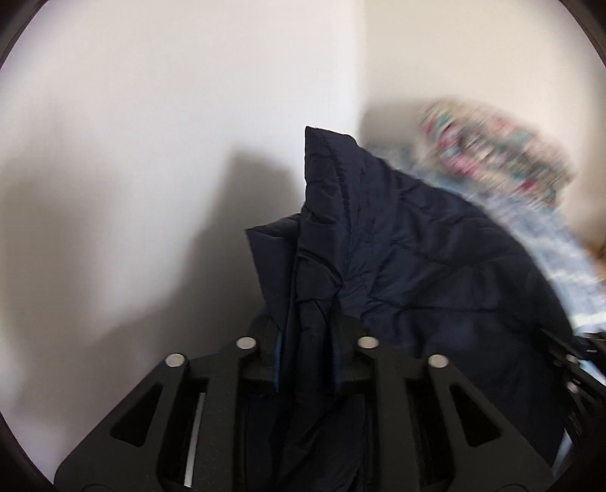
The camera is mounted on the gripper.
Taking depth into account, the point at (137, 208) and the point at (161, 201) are 2.0 centimetres apart.
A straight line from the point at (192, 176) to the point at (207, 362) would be 13.3 centimetres long.
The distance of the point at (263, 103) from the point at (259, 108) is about 1.1 centimetres.
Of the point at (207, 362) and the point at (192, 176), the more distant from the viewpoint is the point at (192, 176).
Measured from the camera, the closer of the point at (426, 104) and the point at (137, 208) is the point at (137, 208).
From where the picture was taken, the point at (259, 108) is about 21.2 centimetres away.
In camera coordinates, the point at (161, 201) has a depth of 13.1 centimetres.
